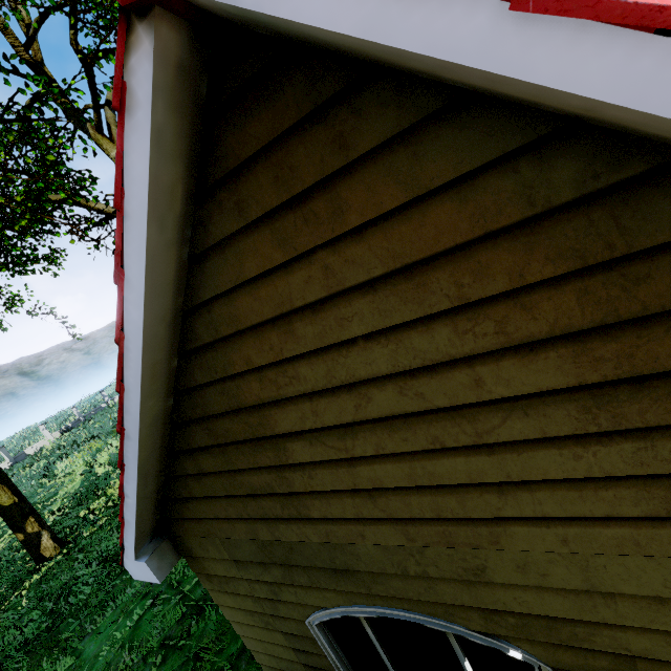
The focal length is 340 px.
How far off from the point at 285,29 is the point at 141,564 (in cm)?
440

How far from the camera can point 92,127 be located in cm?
1408

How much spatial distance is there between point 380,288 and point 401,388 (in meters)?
0.55

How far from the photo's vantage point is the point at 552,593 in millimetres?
1939

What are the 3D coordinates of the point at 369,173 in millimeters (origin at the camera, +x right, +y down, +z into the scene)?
(145, -688, 1425)

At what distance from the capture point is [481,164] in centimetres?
126

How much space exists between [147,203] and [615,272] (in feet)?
6.45

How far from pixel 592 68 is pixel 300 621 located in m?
4.26

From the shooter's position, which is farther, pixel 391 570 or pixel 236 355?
pixel 391 570

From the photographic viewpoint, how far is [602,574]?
5.76 feet

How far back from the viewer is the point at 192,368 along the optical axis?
2.35m

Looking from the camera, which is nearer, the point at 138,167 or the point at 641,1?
the point at 641,1

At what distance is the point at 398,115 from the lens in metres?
1.30

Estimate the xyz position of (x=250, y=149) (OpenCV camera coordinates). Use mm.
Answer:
(-398, -868, 1564)

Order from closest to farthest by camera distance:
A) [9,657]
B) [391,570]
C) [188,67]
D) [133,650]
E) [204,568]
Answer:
[188,67] → [391,570] → [204,568] → [133,650] → [9,657]

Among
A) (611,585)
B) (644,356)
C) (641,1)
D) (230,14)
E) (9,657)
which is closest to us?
(641,1)

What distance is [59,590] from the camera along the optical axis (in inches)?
370

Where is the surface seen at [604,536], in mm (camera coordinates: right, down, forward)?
(1353, 1010, 1688)

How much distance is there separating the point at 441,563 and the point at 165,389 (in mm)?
2214

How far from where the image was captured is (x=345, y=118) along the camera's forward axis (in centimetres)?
138

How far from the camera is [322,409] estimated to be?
205cm

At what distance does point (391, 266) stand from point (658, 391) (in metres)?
1.19

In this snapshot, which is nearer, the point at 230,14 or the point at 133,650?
the point at 230,14
